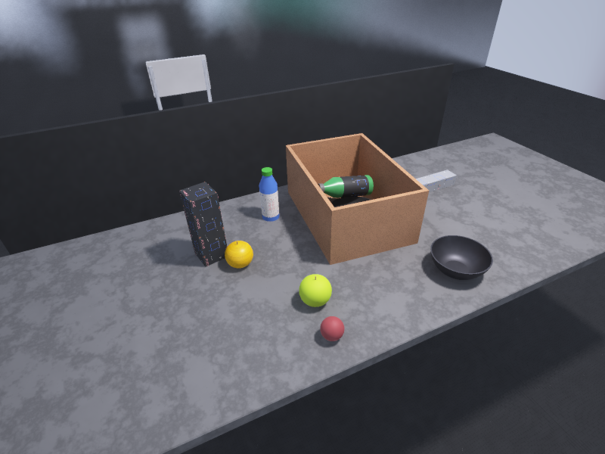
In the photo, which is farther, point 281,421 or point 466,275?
point 281,421

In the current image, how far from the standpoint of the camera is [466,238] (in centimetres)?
96.0

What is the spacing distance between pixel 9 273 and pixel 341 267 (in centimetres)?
85.8

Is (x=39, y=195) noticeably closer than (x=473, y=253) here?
No

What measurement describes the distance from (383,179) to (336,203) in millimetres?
155

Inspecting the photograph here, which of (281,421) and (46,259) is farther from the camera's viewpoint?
(281,421)

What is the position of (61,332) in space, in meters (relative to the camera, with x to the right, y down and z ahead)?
(-0.525, 0.230, 0.811)

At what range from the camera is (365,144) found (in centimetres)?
118.4

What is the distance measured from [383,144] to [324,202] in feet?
3.322

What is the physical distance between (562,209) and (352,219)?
72.1 cm

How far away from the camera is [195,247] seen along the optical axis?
97.9cm

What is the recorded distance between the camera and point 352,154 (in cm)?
123.9

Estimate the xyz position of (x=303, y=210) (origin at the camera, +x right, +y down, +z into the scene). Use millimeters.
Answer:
(3, -48, 1109)

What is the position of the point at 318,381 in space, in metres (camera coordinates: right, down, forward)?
(0.031, 0.295, 0.710)

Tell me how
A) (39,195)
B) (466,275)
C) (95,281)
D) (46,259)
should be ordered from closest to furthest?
1. (466,275)
2. (95,281)
3. (46,259)
4. (39,195)

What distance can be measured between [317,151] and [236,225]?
0.349 metres

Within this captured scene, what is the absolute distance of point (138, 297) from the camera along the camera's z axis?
0.888m

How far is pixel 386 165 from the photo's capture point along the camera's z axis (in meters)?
1.082

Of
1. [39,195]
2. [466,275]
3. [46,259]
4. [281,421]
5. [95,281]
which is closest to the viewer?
[466,275]

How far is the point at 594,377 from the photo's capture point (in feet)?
5.139

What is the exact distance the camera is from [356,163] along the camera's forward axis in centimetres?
126.5

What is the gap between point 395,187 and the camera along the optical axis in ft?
3.471

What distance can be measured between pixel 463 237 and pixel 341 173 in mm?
467
